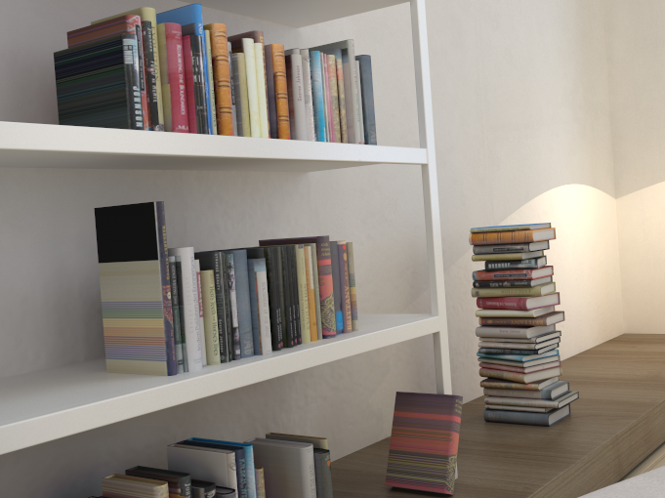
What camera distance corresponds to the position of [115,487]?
69.4 inches

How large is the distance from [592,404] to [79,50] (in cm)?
231

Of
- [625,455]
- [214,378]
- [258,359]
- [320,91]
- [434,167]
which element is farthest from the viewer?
[625,455]

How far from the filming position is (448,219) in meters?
3.37

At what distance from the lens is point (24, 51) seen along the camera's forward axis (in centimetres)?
193

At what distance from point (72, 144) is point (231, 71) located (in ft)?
1.69

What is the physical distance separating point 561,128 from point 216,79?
288 cm

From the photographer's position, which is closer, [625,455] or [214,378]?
[214,378]

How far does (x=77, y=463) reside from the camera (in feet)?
6.53

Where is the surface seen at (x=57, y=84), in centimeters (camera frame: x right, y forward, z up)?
(-54, 174, 32)

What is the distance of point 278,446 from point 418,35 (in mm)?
1158

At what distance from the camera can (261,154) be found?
72.2 inches

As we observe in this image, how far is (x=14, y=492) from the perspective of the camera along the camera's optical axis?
73.4 inches

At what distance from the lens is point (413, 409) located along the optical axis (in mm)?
2394

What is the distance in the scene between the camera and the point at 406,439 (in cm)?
238

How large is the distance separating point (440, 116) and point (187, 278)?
6.12 ft

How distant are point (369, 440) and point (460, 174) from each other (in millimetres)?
1169

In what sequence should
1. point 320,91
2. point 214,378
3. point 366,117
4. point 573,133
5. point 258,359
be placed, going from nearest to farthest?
point 214,378
point 258,359
point 320,91
point 366,117
point 573,133

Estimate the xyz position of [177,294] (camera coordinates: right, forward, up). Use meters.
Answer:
(-0.30, 1.72, -0.09)

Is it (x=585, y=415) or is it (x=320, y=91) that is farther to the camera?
(x=585, y=415)

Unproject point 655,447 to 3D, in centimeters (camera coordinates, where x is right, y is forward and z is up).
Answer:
(117, 307, -72)

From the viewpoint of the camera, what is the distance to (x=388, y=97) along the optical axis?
306 centimetres

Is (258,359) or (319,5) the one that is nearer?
(258,359)
